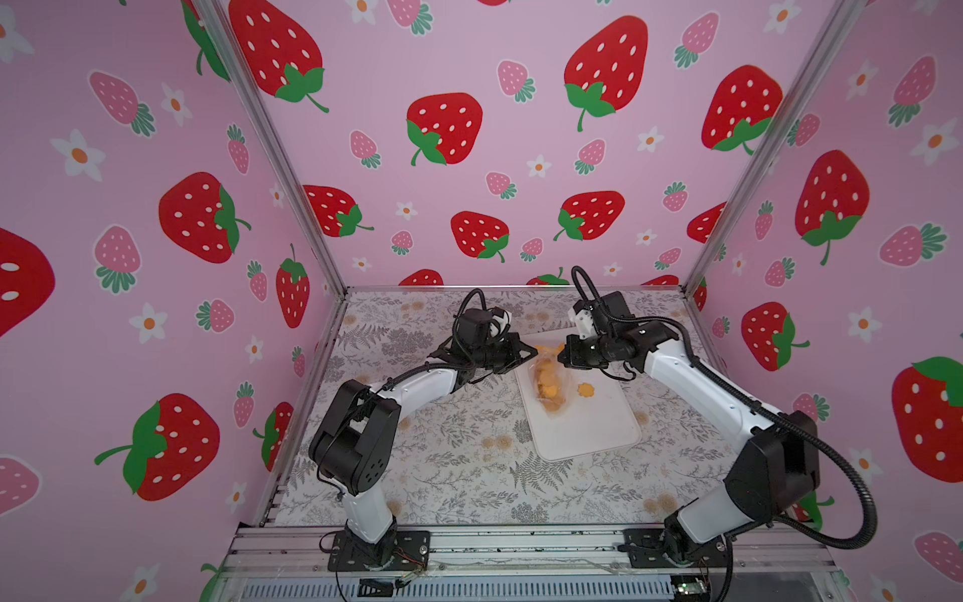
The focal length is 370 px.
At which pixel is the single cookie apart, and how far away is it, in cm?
(585, 390), 99.0 cm
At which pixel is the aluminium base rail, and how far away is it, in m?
(747, 564), 0.739 m
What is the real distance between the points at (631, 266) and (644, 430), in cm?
55.3
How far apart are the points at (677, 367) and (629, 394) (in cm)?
47.4
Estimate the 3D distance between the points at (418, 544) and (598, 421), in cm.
49.8
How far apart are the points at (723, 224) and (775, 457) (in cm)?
83.8
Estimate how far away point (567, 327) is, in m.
1.14
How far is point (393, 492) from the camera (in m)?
0.83
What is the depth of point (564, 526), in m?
0.78
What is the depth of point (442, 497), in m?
0.83
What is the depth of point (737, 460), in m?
0.46
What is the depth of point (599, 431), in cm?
91.4
